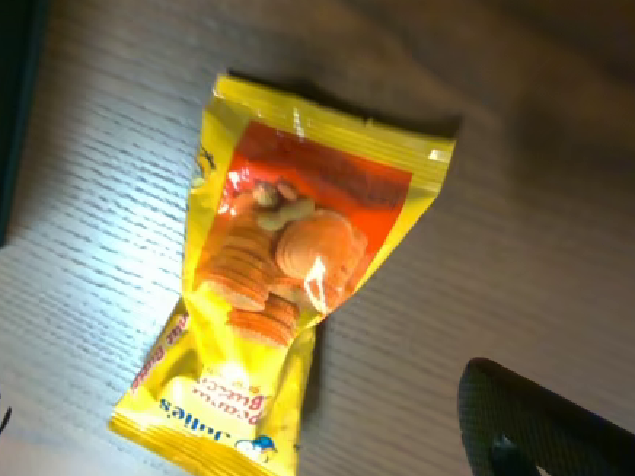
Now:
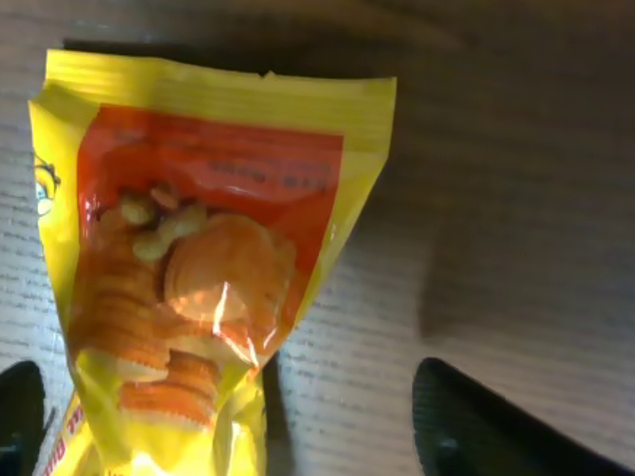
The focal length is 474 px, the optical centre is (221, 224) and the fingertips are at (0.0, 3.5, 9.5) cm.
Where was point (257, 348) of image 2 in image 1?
[326, 302]
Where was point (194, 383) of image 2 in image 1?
[281, 317]
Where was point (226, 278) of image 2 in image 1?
[318, 252]
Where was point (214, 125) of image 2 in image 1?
[328, 150]
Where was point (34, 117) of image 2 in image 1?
[205, 121]
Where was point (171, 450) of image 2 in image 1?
[256, 358]
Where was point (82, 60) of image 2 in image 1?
[243, 88]
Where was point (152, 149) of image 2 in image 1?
[284, 158]
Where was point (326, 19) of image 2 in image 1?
[416, 91]
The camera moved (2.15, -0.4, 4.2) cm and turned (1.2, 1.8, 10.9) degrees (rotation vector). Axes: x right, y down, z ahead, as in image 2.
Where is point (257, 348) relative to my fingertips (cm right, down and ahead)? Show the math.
In image 1: (326, 302)
Lens distortion: small
With the camera's turn undone = (326, 302) rotated by (-1.2, -1.8, -10.9) degrees = (325, 292)
Disparity in x = 325 - 257 = 68 px
Pixels from centre = 325 - 221 = 104 px
Depth = (focal length · move right - pixels from centre · move ahead) / disparity = (474 · 2.15 - 104 · 4.2) / 68 = (1019.1 - 436.8) / 68 = 582.3 / 68 = 8.6 cm
Right of the camera = (x - centre x) · depth / focal length = (257 - 221) · 8.6 / 474 = 0.7 cm
Down from the camera = (y - centre y) · depth / focal length = (348 - 224) · 8.6 / 474 = 2.2 cm
Offset = (right, down, depth) - fingertips = (0.7, 2.2, 8.6) - (0.0, 3.5, 9.5) = (0.7, -1.3, -0.9) cm
Between the fingers? maybe
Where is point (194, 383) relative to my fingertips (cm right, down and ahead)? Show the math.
In image 1: (281, 317)
Lens distortion: small
With the camera's turn undone = (281, 317) rotated by (-1.2, -1.8, -10.9) degrees = (284, 315)
Disparity in x = 284 - 194 = 90 px
Pixels from centre = 284 - 221 = 63 px
Depth = (focal length · move right - pixels from centre · move ahead) / disparity = (474 · 2.15 - 63 · 4.2) / 90 = (1019.1 - 264.6) / 90 = 754.5 / 90 = 8.4 cm
Right of the camera = (x - centre x) · depth / focal length = (194 - 221) · 8.4 / 474 = -0.5 cm
Down from the camera = (y - centre y) · depth / focal length = (383 - 224) · 8.4 / 474 = 2.8 cm
Offset = (right, down, depth) - fingertips = (-0.5, 2.8, 8.4) - (0.0, 3.5, 9.5) = (-0.5, -0.7, -1.1) cm
Between the fingers? maybe
